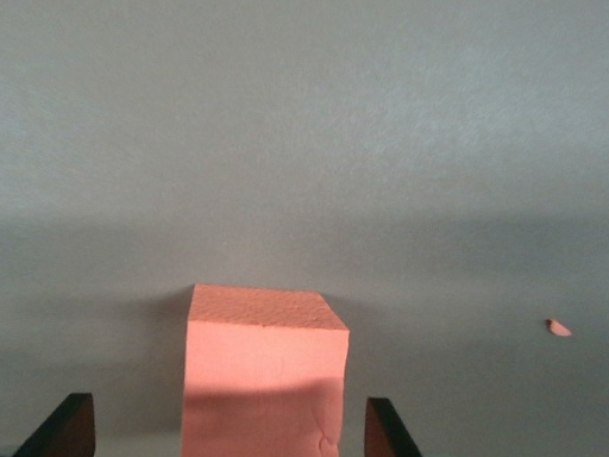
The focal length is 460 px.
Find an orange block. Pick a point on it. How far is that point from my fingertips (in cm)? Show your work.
Where the fingertips would meet: pixel (230, 423), depth ~ 16.4 cm
Orange block: pixel (262, 386), depth ~ 16.0 cm
Ahead = object depth - fingertip depth = 16.0 - 16.4 = -0.4 cm
Right of the fingertips ~ 1.1 cm
Down from the fingertips ~ -1.5 cm
Distance = sqrt(ahead**2 + right**2 + down**2) = sqrt((-0.4)**2 + 1.1**2 + (-1.5)**2) = 1.9 cm
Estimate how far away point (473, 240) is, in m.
0.222
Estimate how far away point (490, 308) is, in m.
0.227
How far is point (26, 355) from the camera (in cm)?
21.4
